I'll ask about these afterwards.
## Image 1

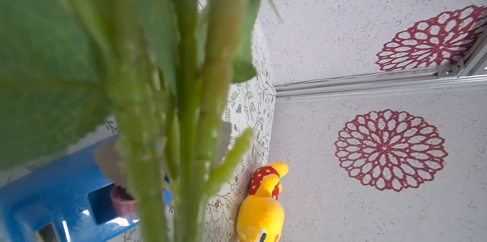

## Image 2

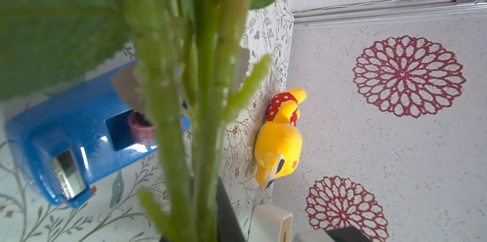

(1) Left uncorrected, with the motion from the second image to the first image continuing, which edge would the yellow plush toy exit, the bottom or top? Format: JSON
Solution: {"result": "bottom"}
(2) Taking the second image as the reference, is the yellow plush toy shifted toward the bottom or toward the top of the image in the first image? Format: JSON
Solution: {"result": "toward the bottom"}
